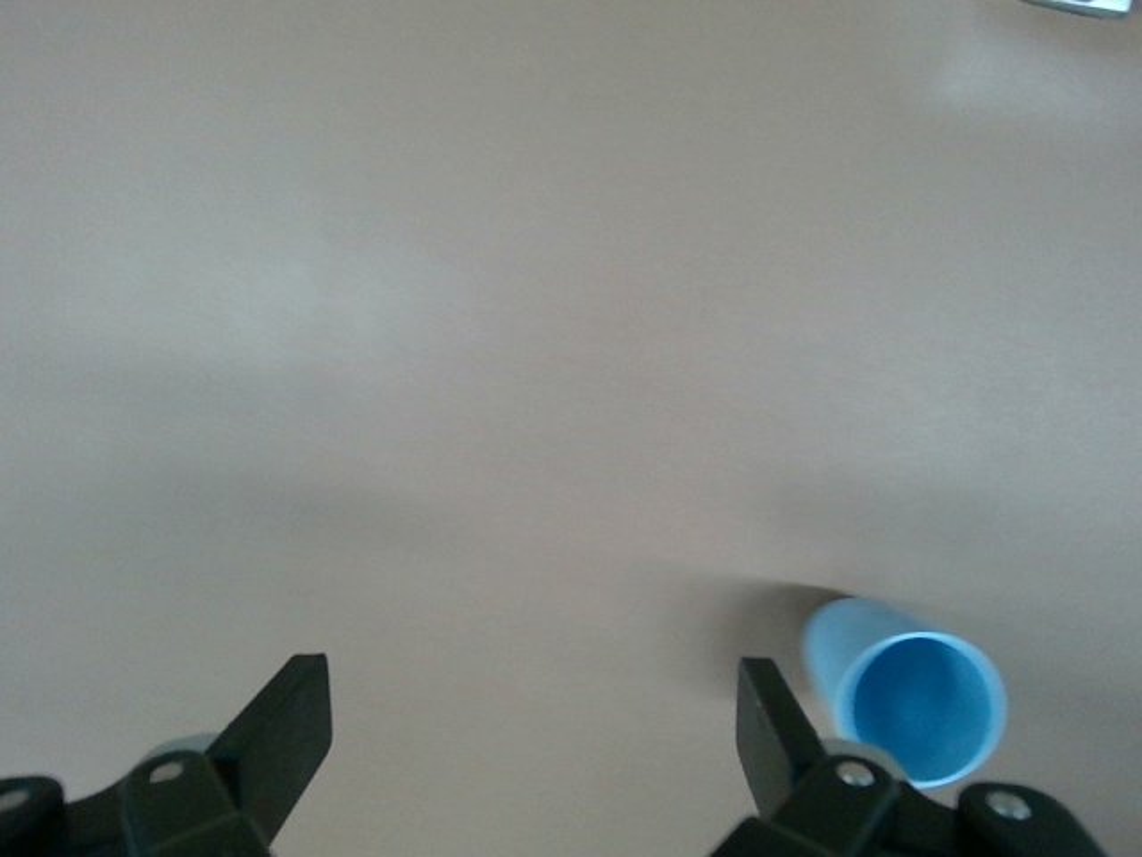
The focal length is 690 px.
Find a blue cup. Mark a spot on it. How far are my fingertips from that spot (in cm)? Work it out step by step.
Where the fingertips would meet: at (533, 697), depth ≈ 16.4 cm
Blue cup: at (905, 688), depth ≈ 38.6 cm
Forward = object depth − fingertip depth = 38.6 − 16.4 = 22.2 cm
Right of the fingertips ≈ 19.5 cm
Down from the fingertips ≈ 8.0 cm
Total distance = √(forward² + right² + down²) = √(22.2² + 19.5² + 8.0²) = 30.6 cm
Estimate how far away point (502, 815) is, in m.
0.445
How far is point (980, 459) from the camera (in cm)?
41.7
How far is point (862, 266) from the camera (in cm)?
41.5
